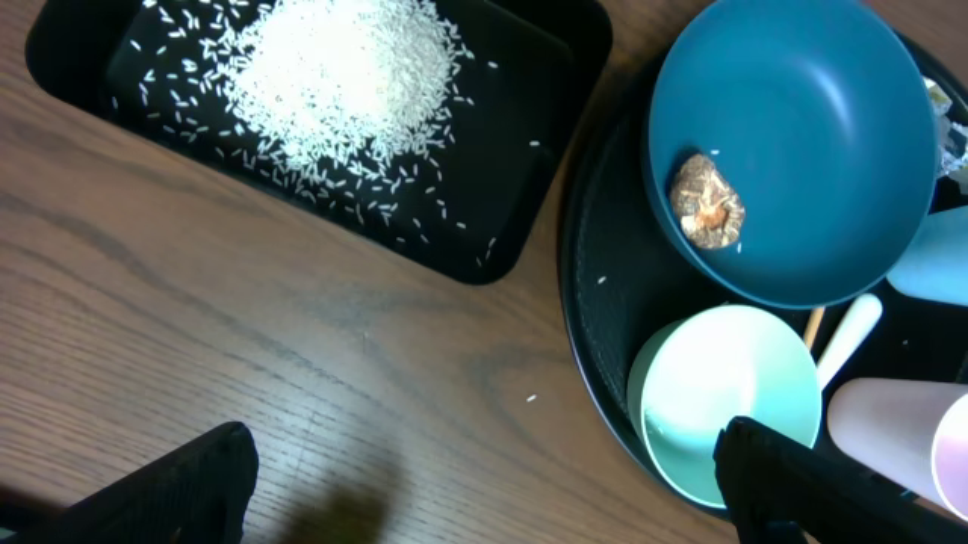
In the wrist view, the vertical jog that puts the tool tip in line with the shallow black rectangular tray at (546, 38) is 7 centimetres up.
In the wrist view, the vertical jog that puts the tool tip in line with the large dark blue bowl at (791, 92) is 3 centimetres up.
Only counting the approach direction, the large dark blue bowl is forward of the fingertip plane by 30 centimetres.
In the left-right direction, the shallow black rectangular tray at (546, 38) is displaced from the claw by 4 centimetres to the right.
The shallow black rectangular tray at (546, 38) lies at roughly 32 centimetres from the camera.
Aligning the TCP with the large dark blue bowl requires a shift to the right.
